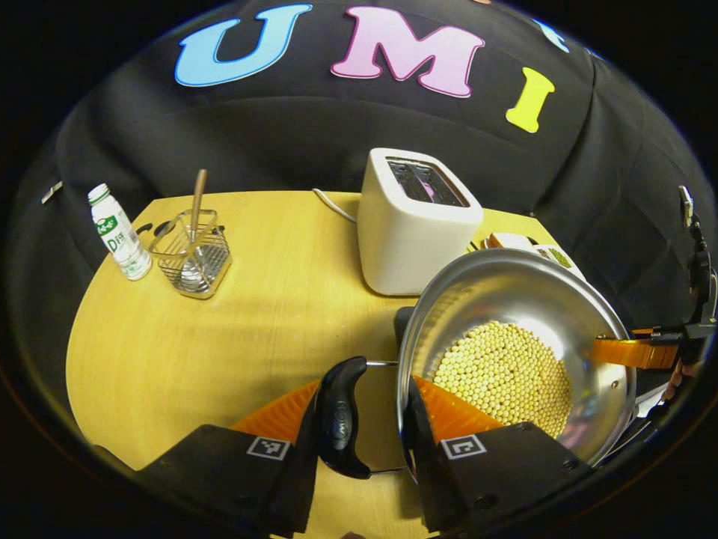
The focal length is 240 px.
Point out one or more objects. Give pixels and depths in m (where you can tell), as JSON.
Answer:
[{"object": "pot", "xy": [523, 300], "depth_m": 0.209}, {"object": "wire holder", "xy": [194, 254]}, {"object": "bottle", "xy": [119, 232]}]

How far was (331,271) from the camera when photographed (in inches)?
14.86

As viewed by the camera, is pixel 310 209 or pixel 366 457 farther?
pixel 310 209

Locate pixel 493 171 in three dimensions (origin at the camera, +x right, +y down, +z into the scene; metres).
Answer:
(0.434, -0.368, 0.644)

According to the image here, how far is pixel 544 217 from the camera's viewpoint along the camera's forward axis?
2.539ft

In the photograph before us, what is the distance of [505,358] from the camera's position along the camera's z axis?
0.604ft

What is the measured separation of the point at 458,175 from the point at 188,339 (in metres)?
0.801

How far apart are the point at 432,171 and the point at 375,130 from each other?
0.302 m

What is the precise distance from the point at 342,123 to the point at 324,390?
0.618m

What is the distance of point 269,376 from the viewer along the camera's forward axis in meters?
0.246

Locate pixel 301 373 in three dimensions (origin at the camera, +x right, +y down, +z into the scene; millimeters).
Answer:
(-69, 138, 255)

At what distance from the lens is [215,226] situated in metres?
0.299

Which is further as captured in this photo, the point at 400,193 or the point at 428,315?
the point at 400,193

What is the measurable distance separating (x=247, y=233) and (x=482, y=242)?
0.475m

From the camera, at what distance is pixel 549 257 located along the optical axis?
0.432 metres

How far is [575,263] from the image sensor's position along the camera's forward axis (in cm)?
67.5

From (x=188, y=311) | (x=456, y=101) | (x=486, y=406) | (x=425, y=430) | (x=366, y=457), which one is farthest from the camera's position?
(x=456, y=101)

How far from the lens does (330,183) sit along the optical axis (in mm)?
646
